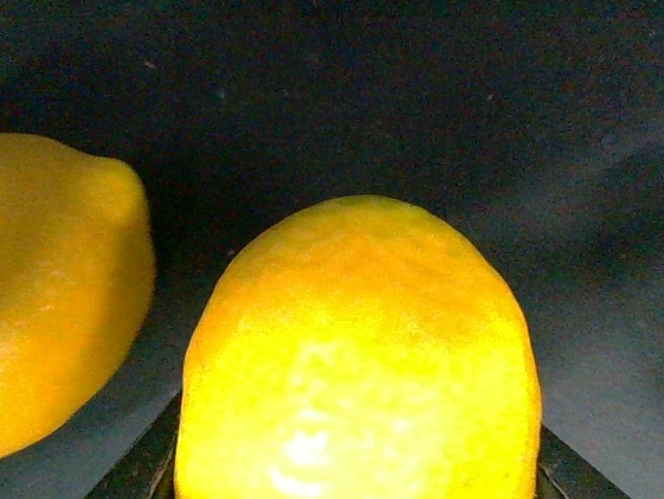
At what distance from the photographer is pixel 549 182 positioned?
0.501 feet

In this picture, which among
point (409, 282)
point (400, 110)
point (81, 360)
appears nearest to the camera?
point (409, 282)

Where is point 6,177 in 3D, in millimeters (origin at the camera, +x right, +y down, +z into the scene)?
(-70, -16, 116)

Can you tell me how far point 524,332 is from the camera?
0.081 meters

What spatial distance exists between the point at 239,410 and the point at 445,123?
11.3 cm

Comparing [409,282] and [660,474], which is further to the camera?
[660,474]

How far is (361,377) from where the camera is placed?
66mm

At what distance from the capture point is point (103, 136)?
0.566 feet

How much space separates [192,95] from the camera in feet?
0.558

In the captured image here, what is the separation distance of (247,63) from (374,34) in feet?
0.125

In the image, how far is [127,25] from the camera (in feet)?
0.573

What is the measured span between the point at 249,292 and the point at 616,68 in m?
0.126

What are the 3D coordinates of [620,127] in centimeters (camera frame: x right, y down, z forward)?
(7.5, -3.2, 15.1)

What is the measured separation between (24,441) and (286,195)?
0.093 m

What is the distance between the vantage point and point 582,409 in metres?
0.147

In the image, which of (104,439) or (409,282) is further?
(104,439)

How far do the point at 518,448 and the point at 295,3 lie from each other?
0.141 m

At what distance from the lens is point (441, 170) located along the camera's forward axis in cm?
15.7

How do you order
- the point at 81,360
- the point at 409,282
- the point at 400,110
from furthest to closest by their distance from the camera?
the point at 400,110
the point at 81,360
the point at 409,282

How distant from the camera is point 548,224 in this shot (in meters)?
0.152

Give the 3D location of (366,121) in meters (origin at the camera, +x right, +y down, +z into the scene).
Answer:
(0.009, -0.036, 0.161)

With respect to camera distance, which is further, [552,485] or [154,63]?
[154,63]

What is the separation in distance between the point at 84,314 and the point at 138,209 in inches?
1.28
